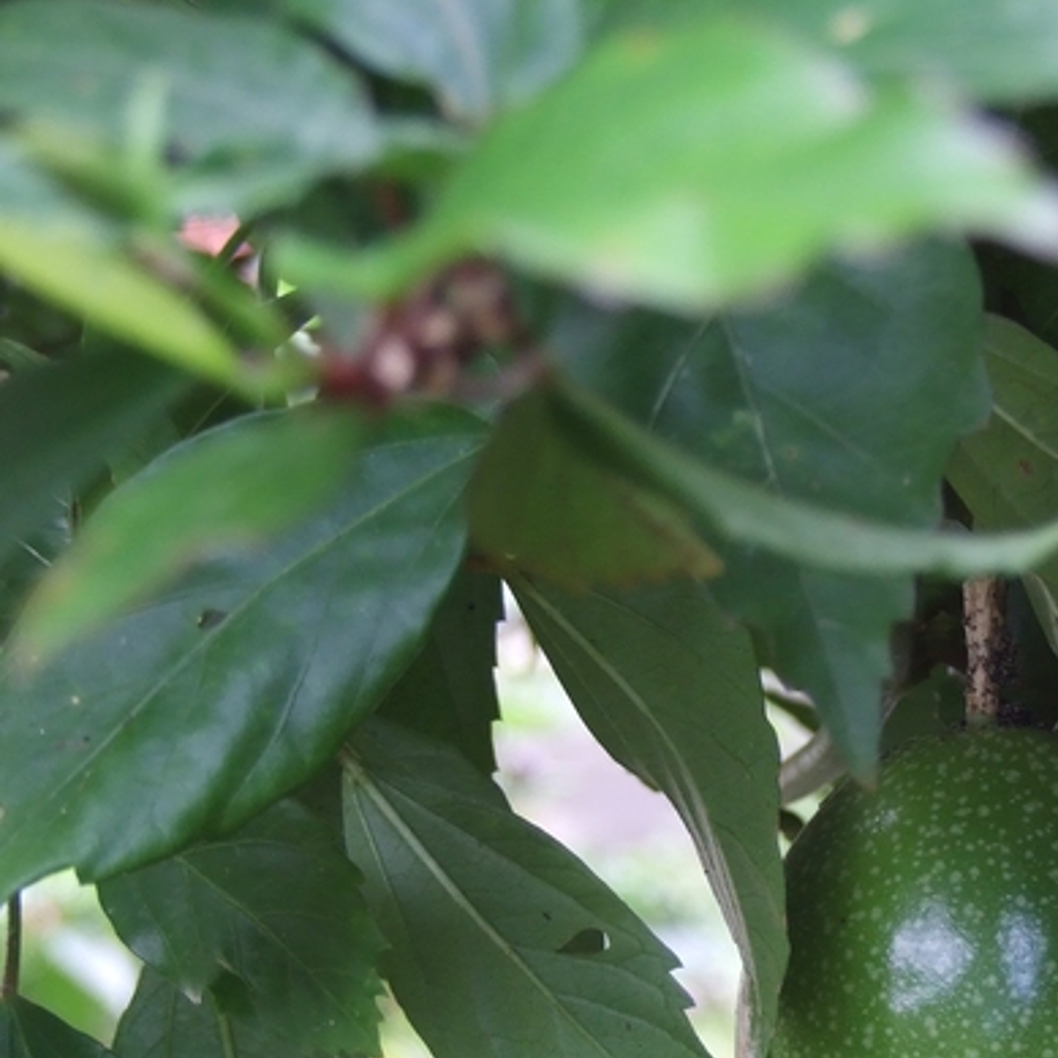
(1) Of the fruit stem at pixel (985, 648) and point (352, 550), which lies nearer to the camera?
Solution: point (352, 550)
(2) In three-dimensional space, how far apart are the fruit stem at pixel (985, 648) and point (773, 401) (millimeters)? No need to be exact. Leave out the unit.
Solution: 130
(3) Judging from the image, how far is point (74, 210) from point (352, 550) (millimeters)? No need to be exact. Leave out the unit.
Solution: 112
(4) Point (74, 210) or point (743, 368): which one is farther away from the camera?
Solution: point (743, 368)
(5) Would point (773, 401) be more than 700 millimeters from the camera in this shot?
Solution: no
